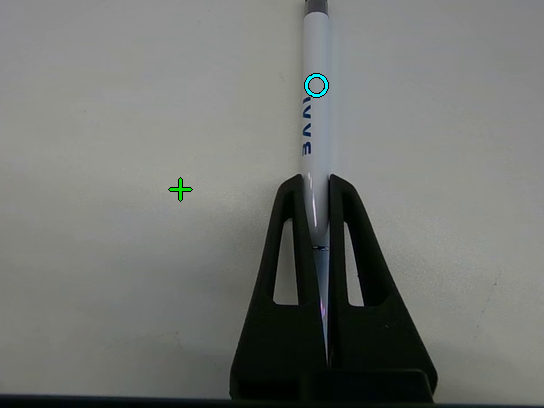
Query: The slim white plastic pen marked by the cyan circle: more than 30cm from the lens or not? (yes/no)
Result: No.
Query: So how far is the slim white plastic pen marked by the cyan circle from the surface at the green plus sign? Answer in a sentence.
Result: A straight line from the slim white plastic pen marked by the cyan circle to the surface at the green plus sign would be 6.9cm long.
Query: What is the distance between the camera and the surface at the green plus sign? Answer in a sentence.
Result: The distance from the camera to the surface at the green plus sign comes out to 14.9cm.
